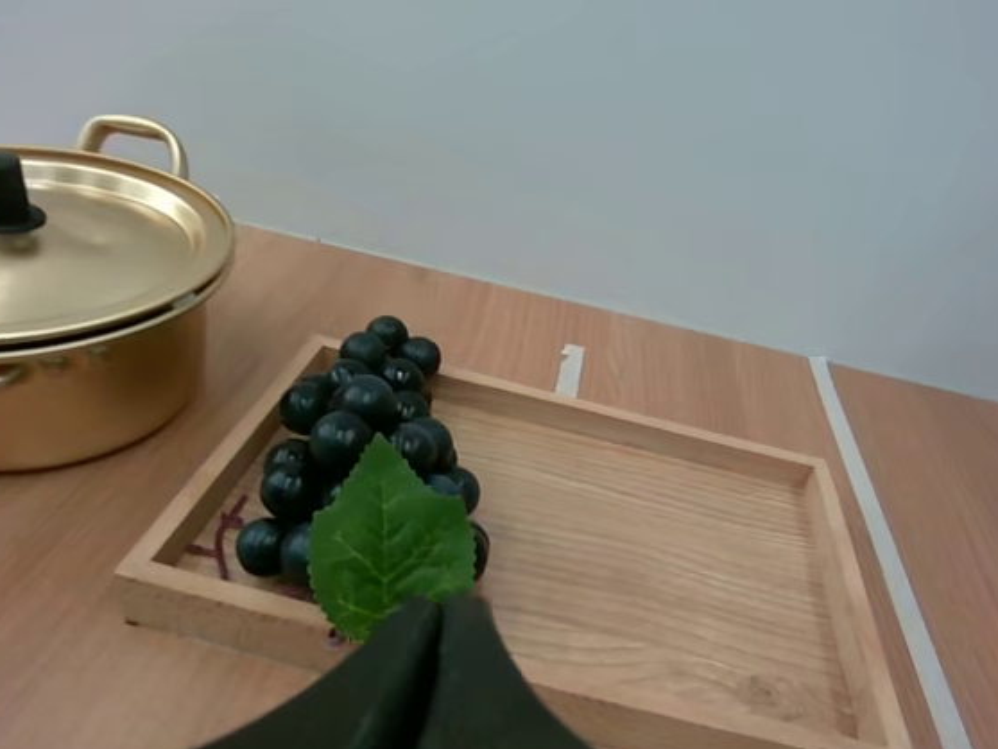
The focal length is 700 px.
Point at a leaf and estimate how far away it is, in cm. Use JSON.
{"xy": [391, 542], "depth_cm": 21.6}
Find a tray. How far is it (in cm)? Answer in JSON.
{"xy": [671, 586], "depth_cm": 27.8}
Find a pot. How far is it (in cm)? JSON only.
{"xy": [88, 258], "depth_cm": 26.8}
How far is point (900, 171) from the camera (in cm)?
39.8
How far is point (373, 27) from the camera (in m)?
0.395
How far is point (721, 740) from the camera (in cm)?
21.8
